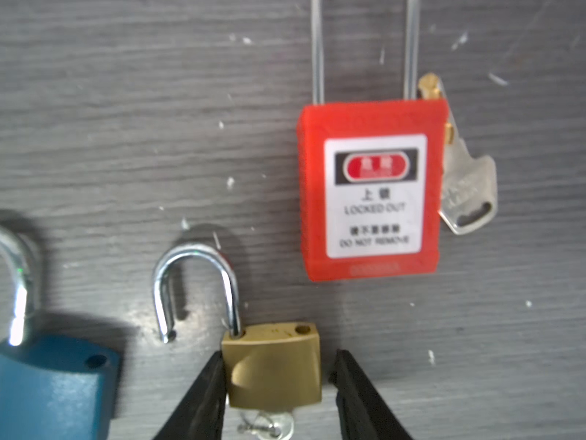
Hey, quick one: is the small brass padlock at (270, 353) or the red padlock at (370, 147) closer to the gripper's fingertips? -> the small brass padlock
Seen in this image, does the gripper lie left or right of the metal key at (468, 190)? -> left
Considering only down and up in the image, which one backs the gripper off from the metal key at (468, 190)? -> down
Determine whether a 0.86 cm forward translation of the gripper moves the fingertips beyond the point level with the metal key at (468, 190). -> no
